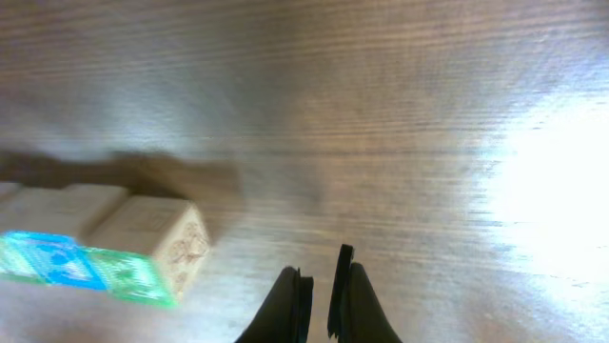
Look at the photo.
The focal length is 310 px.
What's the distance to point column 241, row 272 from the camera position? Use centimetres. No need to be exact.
Approximately 14 centimetres.
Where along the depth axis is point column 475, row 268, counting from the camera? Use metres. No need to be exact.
Close to 0.11 metres.
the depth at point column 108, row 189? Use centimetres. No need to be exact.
Point column 108, row 189 sits about 13 centimetres away.
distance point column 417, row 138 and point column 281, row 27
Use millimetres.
Straight line: 49 millimetres.
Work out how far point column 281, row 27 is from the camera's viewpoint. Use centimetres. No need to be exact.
Roughly 8 centimetres from the viewpoint.
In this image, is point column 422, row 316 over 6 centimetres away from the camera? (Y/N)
Y
